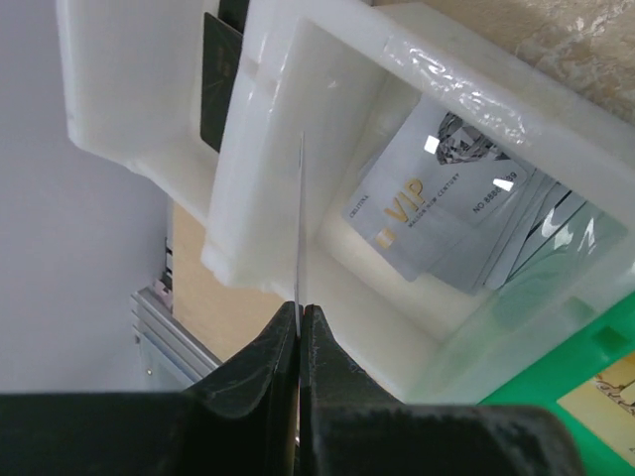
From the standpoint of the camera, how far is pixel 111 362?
52.2 cm

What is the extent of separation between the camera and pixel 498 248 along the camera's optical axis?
0.619ft

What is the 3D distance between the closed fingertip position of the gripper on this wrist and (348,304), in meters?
0.099

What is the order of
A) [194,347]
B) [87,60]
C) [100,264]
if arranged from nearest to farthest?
[87,60], [100,264], [194,347]

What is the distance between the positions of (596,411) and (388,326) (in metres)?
0.105

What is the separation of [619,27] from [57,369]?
20.90 inches

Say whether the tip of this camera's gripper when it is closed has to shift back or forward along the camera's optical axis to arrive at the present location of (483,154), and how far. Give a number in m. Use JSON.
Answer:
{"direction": "forward", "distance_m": 0.023}

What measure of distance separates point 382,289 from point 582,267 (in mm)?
145

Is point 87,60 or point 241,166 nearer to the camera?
point 241,166

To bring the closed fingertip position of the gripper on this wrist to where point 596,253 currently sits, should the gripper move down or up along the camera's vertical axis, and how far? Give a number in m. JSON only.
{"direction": "up", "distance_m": 0.022}

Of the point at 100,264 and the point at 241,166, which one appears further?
the point at 100,264

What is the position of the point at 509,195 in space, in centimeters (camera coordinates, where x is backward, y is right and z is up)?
(-17.4, 7.9, 1.7)

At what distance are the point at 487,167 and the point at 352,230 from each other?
8.9cm

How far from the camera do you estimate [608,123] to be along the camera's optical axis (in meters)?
0.138

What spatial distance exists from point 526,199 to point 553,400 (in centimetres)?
8.2

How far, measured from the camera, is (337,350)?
100 mm

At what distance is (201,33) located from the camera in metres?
0.251

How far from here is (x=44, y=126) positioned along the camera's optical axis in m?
0.293

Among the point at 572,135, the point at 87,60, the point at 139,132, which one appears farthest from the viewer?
the point at 139,132

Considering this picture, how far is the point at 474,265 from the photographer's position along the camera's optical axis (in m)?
0.199

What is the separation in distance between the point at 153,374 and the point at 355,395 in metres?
0.545

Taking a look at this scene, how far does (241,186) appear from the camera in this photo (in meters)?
0.167

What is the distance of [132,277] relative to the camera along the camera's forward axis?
0.460 meters

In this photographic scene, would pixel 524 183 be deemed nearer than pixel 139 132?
Yes

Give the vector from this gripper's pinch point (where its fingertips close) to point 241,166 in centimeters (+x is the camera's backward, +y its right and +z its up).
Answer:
(-1.4, -2.4, 5.3)

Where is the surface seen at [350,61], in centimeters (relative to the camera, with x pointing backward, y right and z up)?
(-15.4, 1.2, 6.4)

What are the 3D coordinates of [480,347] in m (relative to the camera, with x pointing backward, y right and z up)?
(-0.148, 0.058, -0.039)
